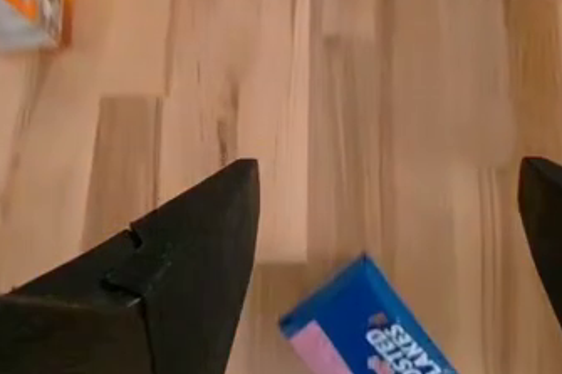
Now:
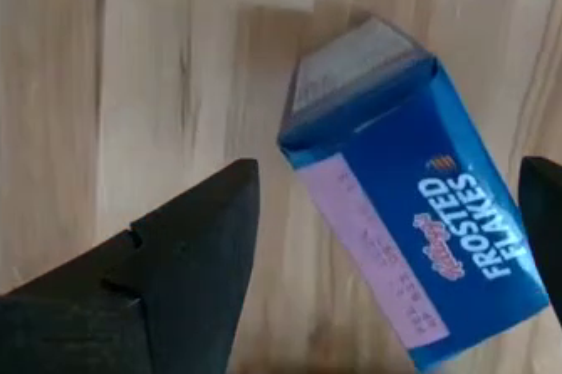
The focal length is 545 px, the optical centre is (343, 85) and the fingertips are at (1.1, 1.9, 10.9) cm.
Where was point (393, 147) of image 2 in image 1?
[345, 311]
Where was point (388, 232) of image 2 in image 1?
out of view
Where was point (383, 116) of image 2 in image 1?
[337, 292]
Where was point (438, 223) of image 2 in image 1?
[385, 363]
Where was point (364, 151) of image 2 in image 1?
[329, 316]
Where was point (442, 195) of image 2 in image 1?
[383, 342]
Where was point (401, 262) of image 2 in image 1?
out of view
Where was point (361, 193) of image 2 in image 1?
[331, 347]
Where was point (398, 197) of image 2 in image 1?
[354, 346]
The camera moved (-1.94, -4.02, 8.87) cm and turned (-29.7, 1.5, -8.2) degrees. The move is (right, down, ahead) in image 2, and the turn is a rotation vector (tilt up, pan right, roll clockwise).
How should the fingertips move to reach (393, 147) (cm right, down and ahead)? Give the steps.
Match in image 1: (345, 311)
Lens distortion: small
Corrected for the turn = (345, 311) rotated by (29.7, -1.5, 8.2) degrees = (320, 14)
Disparity in y = 14 - 147 = -133 px
Pixels from centre = 14 - 85 = -71 px
Depth = (focal length * move down - pixels from centre * move ahead) / disparity = (545 * (-4.02) - (-71) * 8.87) / (-133) = (-2190.9 - (-629.77)) / (-133) = -1561.13 / (-133) = 11.7 cm
Right of the camera = (x - centre x) * depth / focal length = (393 - 343) * 11.7 / 545 = 1.1 cm
Down from the camera = (y - centre y) * depth / focal length = (147 - 85) * 11.7 / 545 = 1.3 cm
From the fingertips = (right, down, depth) - fingertips = (1.1, 1.3, 11.7) - (1.1, 1.9, 10.9) = (0.0, -0.6, 0.8) cm
Between the fingers? maybe
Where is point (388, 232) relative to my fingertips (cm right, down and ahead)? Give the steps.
Match in image 1: out of view, so can't triangulate
Depth by eye: about 12.6 cm
Right of the camera = (x - centre x) * depth / focal length = (388 - 343) * 12.6 / 545 = 1.0 cm
Down from the camera = (y - centre y) * depth / focal length = (232 - 85) * 12.6 / 545 = 3.4 cm
From the fingertips = (right, down, depth) - fingertips = (1.0, 3.4, 12.6) - (1.1, 1.9, 10.9) = (-0.1, 1.5, 1.7) cm
Between the fingers? no
